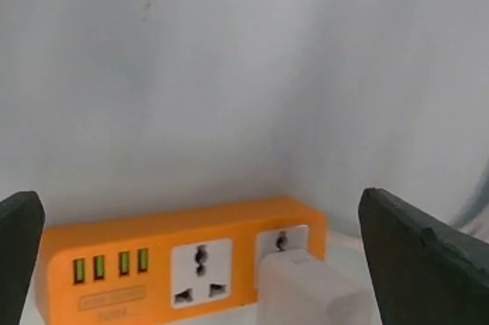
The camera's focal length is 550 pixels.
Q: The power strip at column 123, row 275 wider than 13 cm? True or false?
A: False
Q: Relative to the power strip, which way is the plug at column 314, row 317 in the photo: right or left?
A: Right
